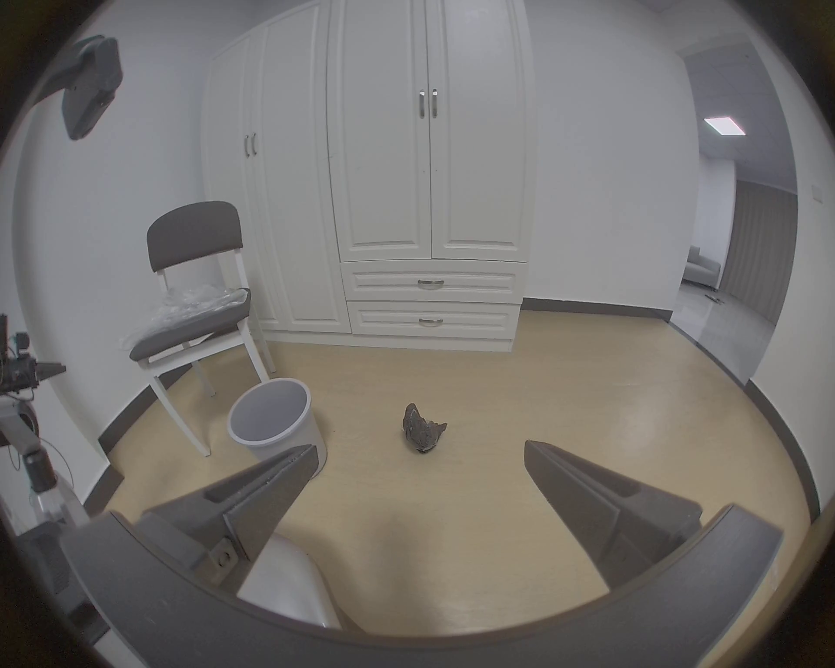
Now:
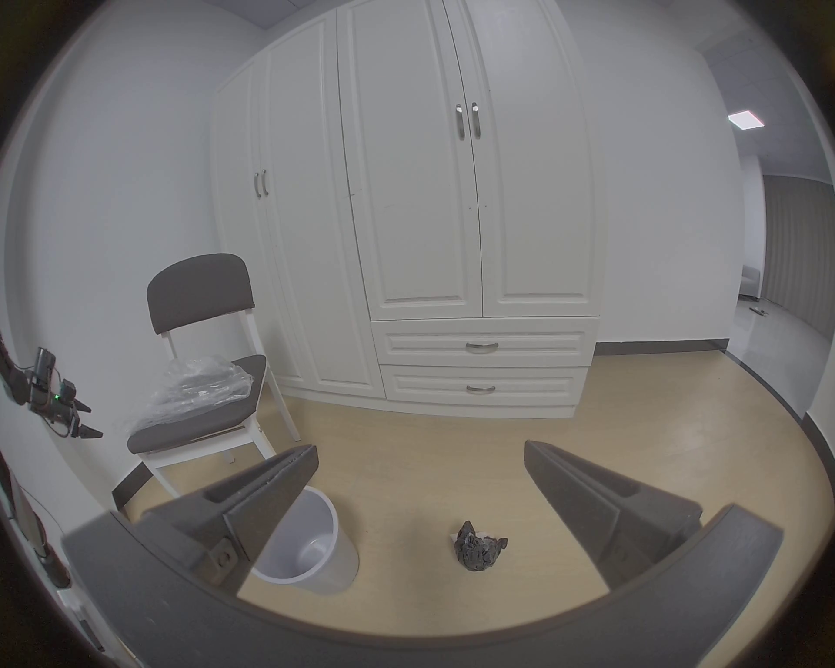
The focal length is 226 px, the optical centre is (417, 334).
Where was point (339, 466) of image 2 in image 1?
[310, 387]
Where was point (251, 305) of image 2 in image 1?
[240, 246]
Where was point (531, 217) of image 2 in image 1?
[472, 180]
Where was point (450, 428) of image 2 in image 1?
[406, 357]
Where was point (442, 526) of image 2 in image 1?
[396, 423]
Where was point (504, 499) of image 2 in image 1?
[448, 404]
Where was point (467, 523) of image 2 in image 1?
[411, 405]
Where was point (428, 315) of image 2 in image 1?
[388, 257]
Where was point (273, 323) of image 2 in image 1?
[253, 269]
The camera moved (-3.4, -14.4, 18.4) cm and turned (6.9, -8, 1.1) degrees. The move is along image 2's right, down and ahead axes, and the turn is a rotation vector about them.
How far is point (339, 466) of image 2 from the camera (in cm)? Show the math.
Match in image 1: (310, 387)
Lens distortion: too large to triangulate
Estimated depth ≈ 73.6 cm
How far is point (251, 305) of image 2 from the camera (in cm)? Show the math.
Match in image 1: (240, 246)
Lens distortion: too large to triangulate
Estimated depth ≈ 64.1 cm
